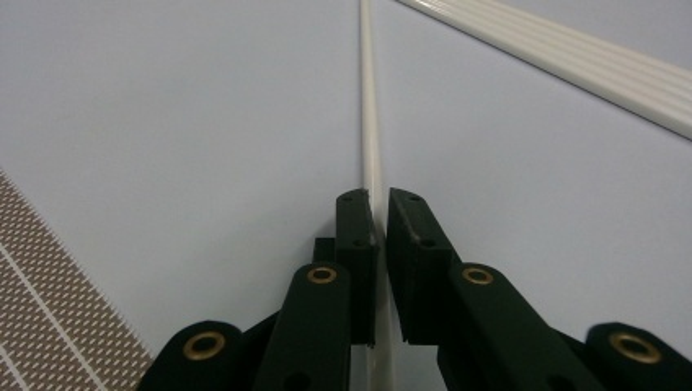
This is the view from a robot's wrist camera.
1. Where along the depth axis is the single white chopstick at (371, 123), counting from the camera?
Roughly 5.6 in.
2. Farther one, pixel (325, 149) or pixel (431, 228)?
Pixel (325, 149).
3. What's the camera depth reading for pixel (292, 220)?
Roughly 4.7 in.
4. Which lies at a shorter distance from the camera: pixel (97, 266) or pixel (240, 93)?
Pixel (97, 266).
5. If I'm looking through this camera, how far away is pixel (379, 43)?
Roughly 6.7 in.
